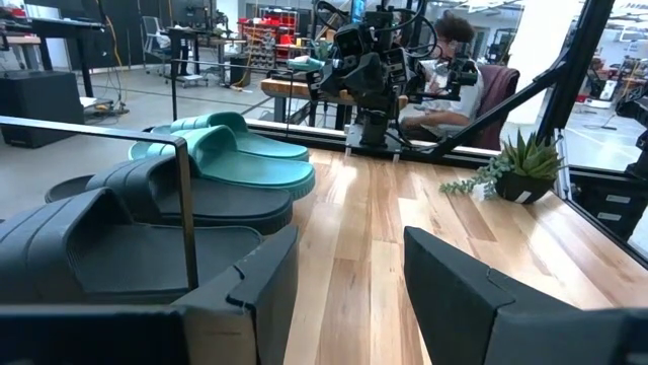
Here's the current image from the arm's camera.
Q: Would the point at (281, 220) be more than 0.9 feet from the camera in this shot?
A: Yes
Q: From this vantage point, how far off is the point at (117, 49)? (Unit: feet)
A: 14.6
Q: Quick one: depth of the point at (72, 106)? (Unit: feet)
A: 10.3
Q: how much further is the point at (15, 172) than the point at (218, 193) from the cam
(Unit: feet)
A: 6.9
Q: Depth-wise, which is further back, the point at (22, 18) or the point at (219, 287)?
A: point at (22, 18)
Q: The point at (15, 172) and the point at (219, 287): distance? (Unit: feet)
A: 10.9
